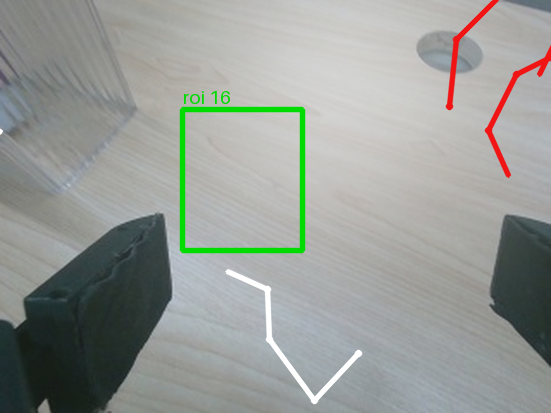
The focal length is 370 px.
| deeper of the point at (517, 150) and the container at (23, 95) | the point at (517, 150) |
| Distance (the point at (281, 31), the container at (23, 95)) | 18.8 centimetres |
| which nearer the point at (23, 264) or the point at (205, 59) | the point at (23, 264) |
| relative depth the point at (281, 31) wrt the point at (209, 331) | 11.1 centimetres |
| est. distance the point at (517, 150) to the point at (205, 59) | 22.6 centimetres |
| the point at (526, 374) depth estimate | 16.6 centimetres |
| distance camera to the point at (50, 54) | 18.7 centimetres |
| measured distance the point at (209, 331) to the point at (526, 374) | 15.1 centimetres |
